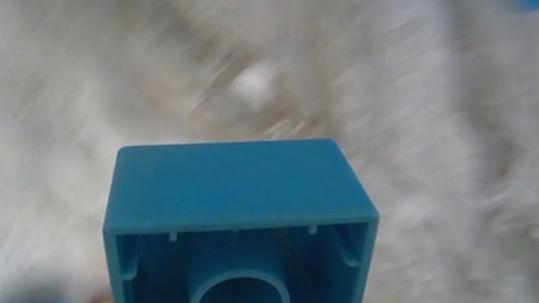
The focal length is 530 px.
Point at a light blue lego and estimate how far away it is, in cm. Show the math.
Pixel: (239, 244)
Opposite edges: (114, 300), (360, 300)
Size in the image = 360 − 114 = 246 px
True size ≈ 3.2 cm
Depth = focal length × true size / size in the image = 530 × 3.2 / 246 = 6.9 cm
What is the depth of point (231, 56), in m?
0.259
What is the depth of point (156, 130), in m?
0.245
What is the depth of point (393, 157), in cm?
30.8
